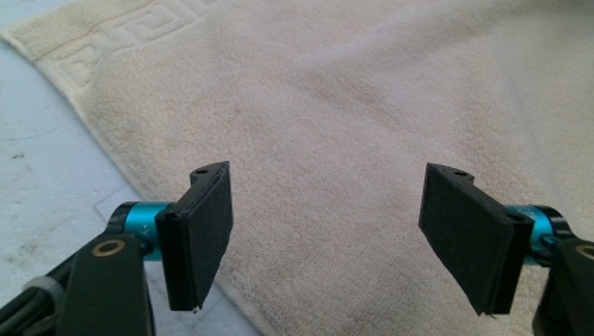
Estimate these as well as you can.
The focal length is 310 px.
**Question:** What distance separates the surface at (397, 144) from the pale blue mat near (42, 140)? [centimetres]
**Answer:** Roughly 18.2 centimetres.

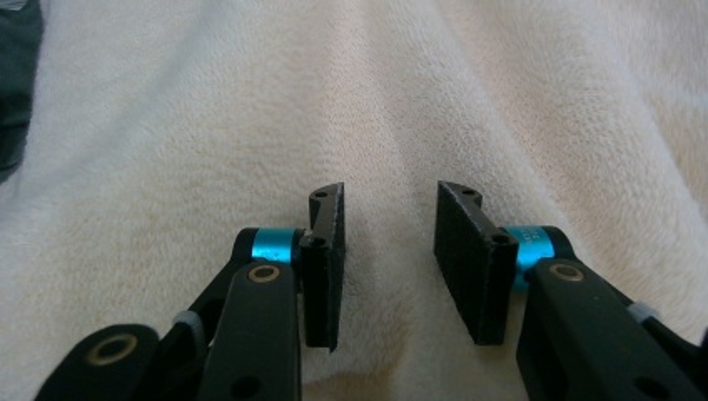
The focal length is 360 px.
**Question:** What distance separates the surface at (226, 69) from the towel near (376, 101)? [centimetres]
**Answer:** Roughly 7.2 centimetres.

